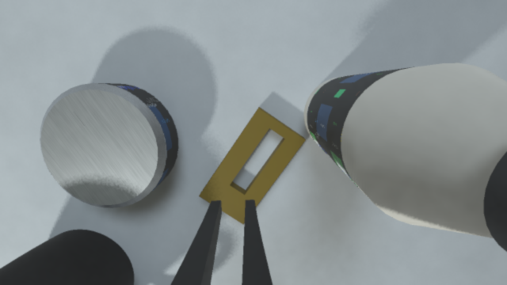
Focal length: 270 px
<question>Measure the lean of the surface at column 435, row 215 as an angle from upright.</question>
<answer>About 23°</answer>
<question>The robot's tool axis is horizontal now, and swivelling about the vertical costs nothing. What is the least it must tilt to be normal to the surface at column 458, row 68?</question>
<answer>About 23°</answer>
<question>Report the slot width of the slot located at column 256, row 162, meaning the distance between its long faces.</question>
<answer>About 1.4 cm</answer>
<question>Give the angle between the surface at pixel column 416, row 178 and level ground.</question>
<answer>About 66°</answer>
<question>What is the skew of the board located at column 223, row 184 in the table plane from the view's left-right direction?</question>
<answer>About 56°</answer>
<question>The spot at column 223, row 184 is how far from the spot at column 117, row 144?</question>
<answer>About 7.8 cm</answer>
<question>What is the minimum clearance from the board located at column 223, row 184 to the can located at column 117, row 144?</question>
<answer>About 2.8 cm</answer>
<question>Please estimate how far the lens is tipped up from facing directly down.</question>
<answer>About 12°</answer>
